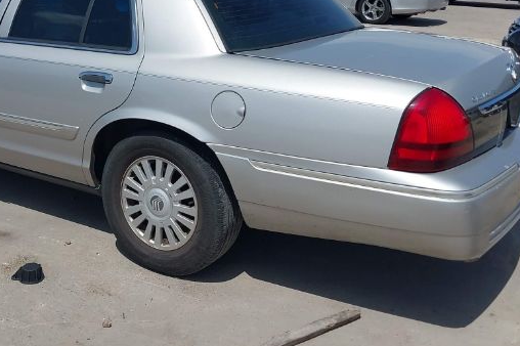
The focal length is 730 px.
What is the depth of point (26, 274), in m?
3.75
